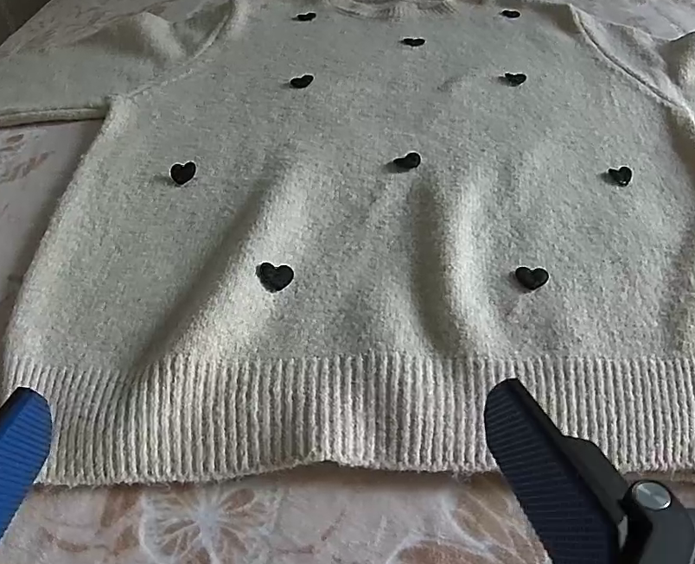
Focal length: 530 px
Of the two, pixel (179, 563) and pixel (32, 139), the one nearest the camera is pixel (179, 563).
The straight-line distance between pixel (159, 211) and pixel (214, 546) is 21.8cm.
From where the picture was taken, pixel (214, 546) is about 21.2cm away.
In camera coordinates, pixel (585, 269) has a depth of 29.2cm.
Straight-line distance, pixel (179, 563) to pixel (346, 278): 17.0cm.
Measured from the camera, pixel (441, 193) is 32.7cm away.
